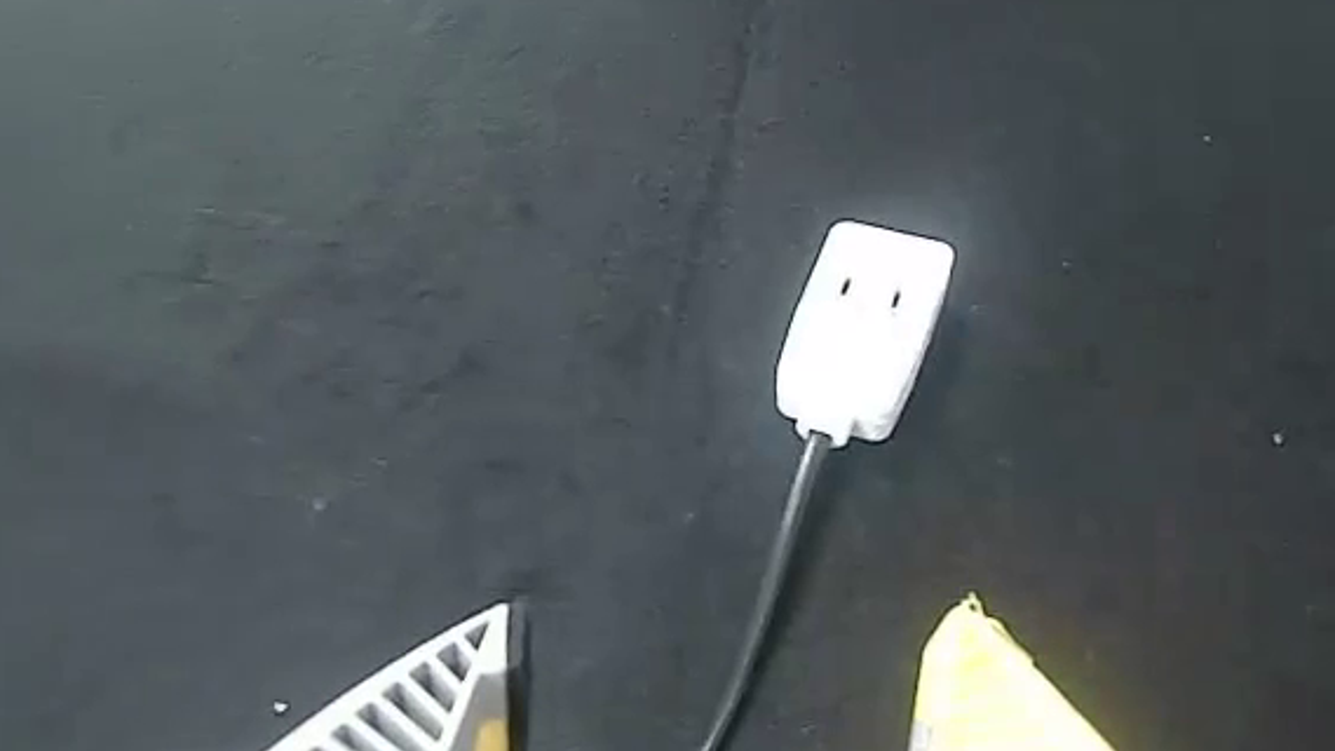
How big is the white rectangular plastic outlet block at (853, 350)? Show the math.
Physical size ≈ 5.0 cm
Edge pixels: (826, 433), (894, 230)
Size in pixels = √((894 - 826)² + (433 - 230)²) = 214 px
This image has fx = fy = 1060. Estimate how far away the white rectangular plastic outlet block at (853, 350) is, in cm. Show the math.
Depth = focal length × physical size / size in pixels = 1060 × 5.0 / 214 = 24.8 cm
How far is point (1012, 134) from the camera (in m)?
0.272
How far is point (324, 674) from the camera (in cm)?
24.1
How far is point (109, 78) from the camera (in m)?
0.323
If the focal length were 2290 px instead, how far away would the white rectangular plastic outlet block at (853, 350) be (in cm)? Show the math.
Depth = focal length × physical size / size in pixels = 2290 × 5.0 / 214 = 53.5 cm
